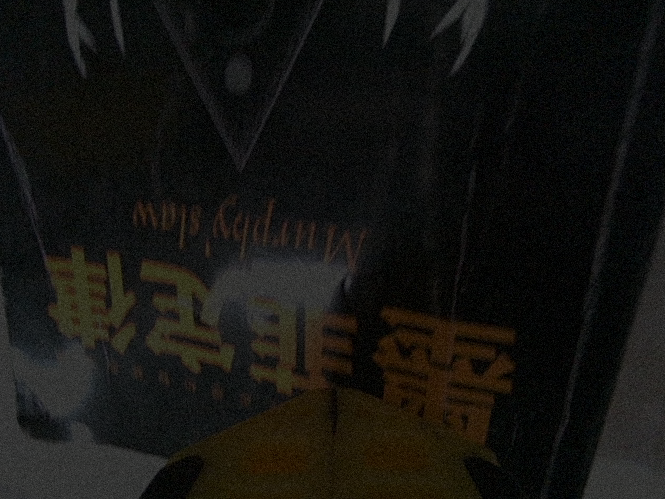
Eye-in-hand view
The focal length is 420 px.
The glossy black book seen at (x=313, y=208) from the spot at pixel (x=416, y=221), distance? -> From the glossy black book seen at (x=313, y=208) to the spot at pixel (x=416, y=221) it is 0.8in.
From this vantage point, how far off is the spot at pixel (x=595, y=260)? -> The spot at pixel (x=595, y=260) has a depth from the camera of 2.8in.
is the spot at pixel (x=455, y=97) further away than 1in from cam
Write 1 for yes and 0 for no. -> 1
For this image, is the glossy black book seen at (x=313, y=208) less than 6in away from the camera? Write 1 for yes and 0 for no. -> 1
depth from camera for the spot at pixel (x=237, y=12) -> In this image, the depth of the spot at pixel (x=237, y=12) is roughly 3.1in.
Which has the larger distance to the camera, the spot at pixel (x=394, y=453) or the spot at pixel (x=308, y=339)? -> Depth comparison of the spot at pixel (x=394, y=453) and the spot at pixel (x=308, y=339): the farther is the spot at pixel (x=308, y=339).
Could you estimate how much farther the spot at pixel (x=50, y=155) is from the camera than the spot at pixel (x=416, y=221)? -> With the spot at pixel (x=416, y=221) set to zero depth, the spot at pixel (x=50, y=155) sits at 1.0in.
